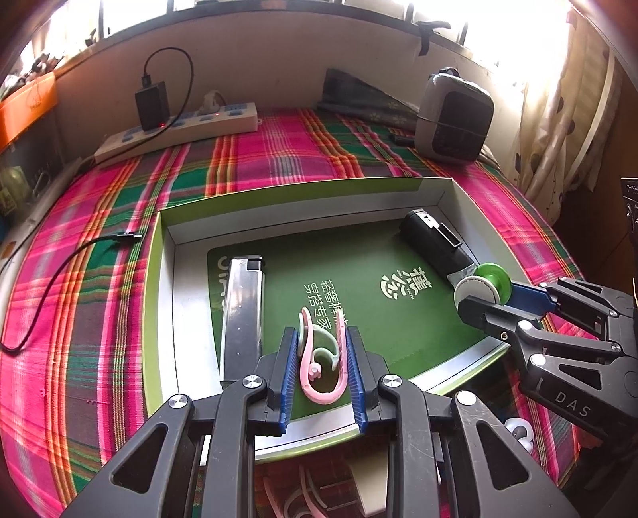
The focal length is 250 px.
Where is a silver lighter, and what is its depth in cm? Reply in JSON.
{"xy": [242, 314], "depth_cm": 12.5}
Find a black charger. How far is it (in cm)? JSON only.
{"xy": [150, 104], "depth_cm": 21.6}
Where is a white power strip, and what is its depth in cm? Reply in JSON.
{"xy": [179, 132], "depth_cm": 25.0}
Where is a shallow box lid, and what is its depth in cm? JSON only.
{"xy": [160, 255], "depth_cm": 12.6}
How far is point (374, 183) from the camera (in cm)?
17.5
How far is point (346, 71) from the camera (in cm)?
32.4
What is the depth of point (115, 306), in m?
0.125
